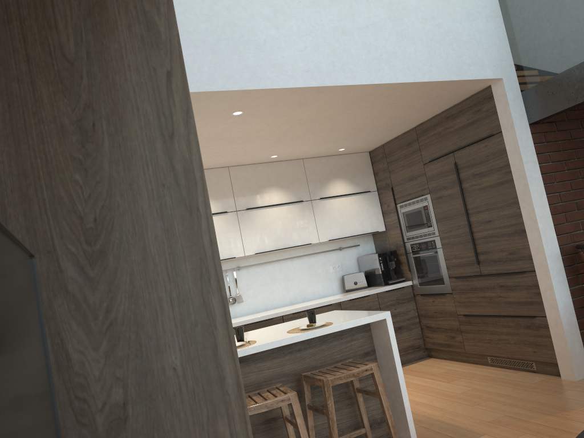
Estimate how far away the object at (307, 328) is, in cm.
326.3
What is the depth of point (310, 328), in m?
3.22
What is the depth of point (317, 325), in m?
3.18
